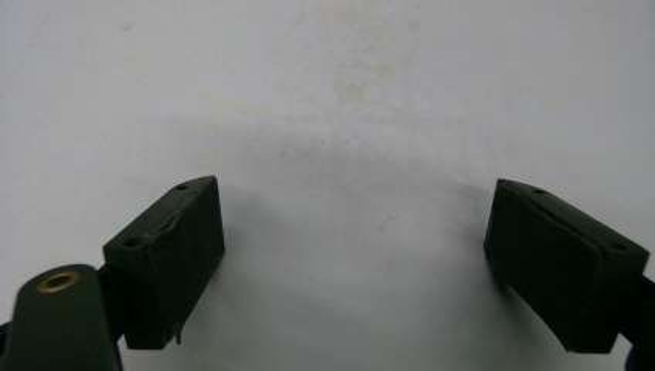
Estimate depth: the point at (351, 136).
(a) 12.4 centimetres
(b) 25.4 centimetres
(a)

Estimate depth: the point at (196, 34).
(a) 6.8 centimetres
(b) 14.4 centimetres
(b)

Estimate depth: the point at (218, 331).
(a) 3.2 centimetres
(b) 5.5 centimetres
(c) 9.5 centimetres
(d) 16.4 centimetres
(c)

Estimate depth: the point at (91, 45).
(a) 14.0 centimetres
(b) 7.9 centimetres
(a)

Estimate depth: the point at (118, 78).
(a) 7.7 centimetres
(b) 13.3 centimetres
(b)

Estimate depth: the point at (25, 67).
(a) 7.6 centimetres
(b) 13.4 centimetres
(b)

